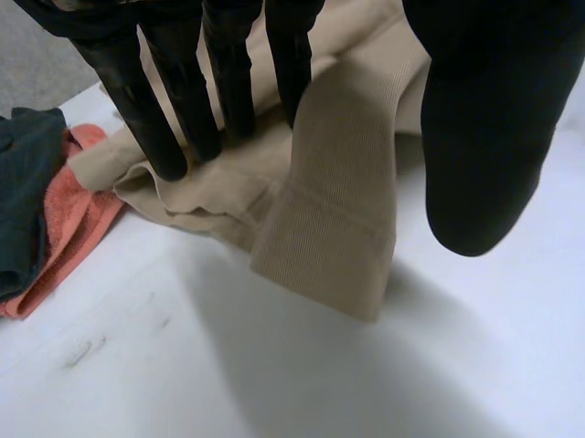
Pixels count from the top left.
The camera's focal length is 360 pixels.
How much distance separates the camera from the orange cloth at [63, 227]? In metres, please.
0.250 metres
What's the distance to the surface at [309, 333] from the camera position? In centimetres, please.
15.5 centimetres
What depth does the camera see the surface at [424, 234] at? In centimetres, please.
17.0 centimetres
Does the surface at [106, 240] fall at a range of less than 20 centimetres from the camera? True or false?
False
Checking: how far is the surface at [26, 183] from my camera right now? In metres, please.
0.266 metres
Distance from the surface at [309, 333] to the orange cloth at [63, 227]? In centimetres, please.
19.8 centimetres
